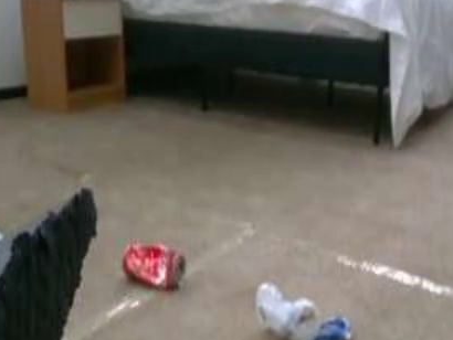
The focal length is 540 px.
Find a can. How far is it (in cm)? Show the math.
Location: (154, 266)
Opposite edges: (123, 258), (183, 273)
Apparent span = √((183 - 123)² + (273 - 258)²) = 62 px
Actual span ≈ 14.1 cm
Depth = focal length · actual span / apparent span = 540 · 14.1 / 62 = 122.8 cm
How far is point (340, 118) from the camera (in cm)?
276.1
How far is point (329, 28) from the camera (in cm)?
233.7
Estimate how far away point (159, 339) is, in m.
1.004
